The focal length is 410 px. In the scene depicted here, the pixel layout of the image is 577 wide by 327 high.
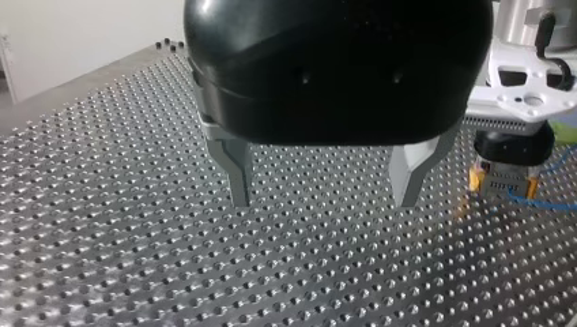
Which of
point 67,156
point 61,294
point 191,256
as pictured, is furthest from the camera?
point 67,156

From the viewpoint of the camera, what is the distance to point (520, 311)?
34.6 centimetres

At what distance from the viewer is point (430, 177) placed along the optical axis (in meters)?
0.504

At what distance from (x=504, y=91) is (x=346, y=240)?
183 millimetres

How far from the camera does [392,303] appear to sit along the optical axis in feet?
1.102

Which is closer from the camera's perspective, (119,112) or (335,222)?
(335,222)

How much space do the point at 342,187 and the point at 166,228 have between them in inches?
7.64

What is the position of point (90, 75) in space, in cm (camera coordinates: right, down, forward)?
(-30.5, -15.2, 62.6)

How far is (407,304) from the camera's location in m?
0.337

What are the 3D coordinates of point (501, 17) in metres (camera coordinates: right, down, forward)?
(0.187, -0.143, 0.373)

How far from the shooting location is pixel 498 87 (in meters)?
0.330

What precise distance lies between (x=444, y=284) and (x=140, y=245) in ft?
0.864

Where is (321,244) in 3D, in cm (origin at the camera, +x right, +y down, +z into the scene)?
(2.6, 6.3, 38.2)

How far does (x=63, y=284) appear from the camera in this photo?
1.043 ft

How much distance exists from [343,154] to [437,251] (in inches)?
6.96

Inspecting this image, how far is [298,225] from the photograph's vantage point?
39.9 cm

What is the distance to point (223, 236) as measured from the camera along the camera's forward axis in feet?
1.231

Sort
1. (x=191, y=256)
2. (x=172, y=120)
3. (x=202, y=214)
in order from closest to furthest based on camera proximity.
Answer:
(x=191, y=256)
(x=202, y=214)
(x=172, y=120)

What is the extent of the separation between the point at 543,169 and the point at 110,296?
0.543 meters

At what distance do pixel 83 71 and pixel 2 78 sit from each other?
757 millimetres

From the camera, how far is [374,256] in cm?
37.8

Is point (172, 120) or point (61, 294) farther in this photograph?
point (172, 120)

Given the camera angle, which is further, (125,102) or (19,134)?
(125,102)
